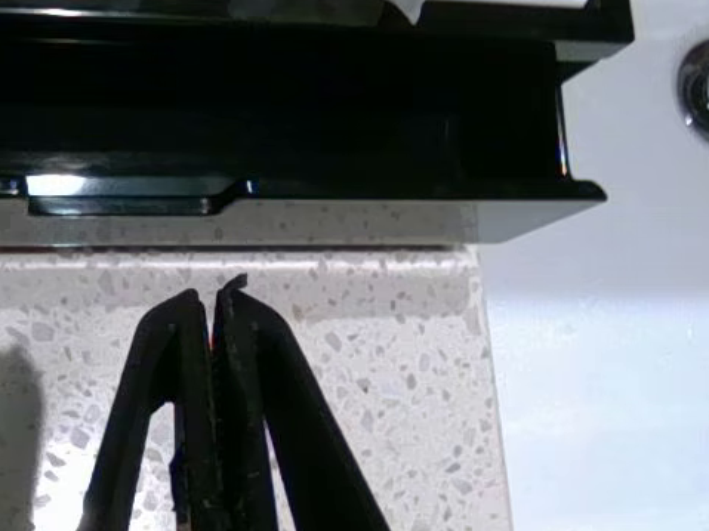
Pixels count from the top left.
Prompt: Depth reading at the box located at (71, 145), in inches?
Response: 9 in

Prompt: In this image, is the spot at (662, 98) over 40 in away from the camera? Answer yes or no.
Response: no

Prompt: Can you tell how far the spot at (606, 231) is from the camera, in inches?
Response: 19 in

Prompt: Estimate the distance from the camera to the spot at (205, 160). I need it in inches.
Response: 9 in

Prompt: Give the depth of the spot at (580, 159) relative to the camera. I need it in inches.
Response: 19 in

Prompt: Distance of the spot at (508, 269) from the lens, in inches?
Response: 18 in

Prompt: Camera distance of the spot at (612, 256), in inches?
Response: 19 in

